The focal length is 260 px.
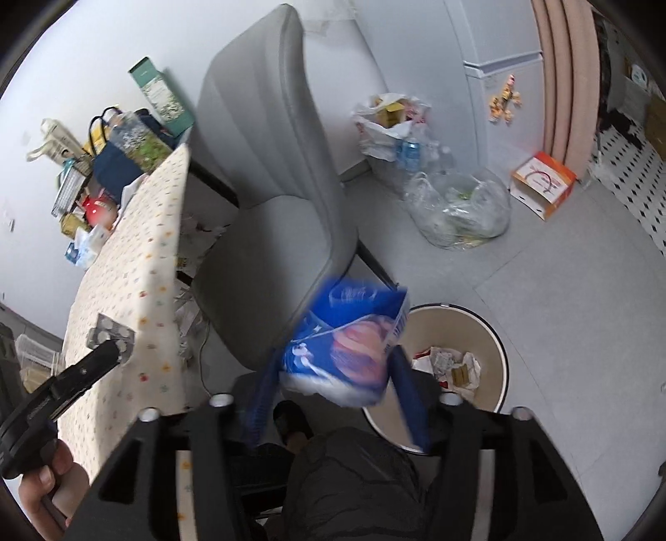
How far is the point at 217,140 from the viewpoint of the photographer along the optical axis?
1.817 feet

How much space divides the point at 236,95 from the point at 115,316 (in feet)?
1.759

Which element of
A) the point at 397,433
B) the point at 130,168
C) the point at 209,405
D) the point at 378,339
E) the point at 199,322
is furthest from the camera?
the point at 199,322

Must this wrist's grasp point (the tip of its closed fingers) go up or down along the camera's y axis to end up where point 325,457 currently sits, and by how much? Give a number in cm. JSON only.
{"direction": "down", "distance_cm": 17.5}

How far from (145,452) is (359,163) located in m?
1.287

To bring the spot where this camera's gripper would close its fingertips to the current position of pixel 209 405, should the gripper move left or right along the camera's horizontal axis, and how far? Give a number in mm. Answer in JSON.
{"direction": "left", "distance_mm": 42}

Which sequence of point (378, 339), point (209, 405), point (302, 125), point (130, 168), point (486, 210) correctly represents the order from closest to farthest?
1. point (209, 405)
2. point (378, 339)
3. point (302, 125)
4. point (130, 168)
5. point (486, 210)

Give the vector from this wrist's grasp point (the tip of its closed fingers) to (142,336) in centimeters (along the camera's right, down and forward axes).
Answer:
(-17.0, 0.9, 4.8)

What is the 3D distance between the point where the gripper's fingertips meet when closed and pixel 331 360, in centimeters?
2.6

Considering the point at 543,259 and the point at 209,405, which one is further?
the point at 543,259

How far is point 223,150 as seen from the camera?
581 millimetres

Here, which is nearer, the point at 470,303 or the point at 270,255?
the point at 270,255

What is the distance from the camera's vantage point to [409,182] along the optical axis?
78.2 centimetres

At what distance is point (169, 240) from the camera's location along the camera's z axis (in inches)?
10.32

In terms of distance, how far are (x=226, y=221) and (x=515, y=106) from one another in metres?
1.295

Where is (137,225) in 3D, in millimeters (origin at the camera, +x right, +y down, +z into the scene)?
(-312, -96, 314)

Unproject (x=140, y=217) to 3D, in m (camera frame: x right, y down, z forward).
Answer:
(-0.321, -0.113, 0.327)

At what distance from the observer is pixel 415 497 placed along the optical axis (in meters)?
0.235

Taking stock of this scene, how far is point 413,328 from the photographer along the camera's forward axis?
452 mm

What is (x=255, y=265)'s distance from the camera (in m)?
0.590

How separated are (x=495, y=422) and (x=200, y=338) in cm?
143.3

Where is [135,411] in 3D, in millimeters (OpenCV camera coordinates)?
(-154, 98, 136)

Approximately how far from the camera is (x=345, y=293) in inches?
5.65

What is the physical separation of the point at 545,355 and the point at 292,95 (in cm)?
89.6

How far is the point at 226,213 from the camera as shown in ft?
3.619

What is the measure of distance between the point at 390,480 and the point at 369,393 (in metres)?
0.244

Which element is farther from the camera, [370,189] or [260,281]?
[370,189]
